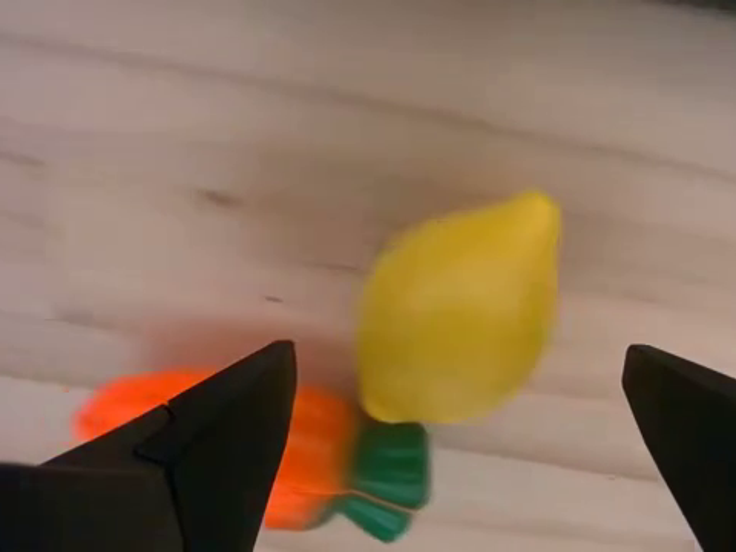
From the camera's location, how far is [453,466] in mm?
160

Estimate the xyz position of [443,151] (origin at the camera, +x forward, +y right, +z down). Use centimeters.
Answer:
(12.5, 1.9, -3.1)

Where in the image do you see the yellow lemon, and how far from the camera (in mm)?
(457, 307), 104 mm

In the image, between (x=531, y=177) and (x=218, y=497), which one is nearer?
(x=218, y=497)

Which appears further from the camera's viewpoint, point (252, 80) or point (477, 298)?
point (252, 80)

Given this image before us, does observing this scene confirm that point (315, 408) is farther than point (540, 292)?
Yes

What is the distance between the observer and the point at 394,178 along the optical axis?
0.423 ft

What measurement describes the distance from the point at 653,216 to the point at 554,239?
41 millimetres

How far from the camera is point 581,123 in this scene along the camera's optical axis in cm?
11.9

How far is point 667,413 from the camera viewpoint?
0.293 ft

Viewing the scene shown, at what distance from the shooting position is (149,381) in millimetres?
136

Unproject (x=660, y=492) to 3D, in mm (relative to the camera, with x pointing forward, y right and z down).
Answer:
(156, 97, 72)

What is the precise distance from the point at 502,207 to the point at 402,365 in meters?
0.041

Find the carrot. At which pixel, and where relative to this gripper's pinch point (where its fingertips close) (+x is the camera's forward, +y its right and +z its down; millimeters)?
(321, 453), offset (16, -31, 24)

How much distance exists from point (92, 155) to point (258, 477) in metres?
0.097

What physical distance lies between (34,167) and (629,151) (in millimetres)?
153

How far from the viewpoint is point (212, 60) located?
0.123m

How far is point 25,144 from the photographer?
13.6 centimetres

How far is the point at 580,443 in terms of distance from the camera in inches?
6.00
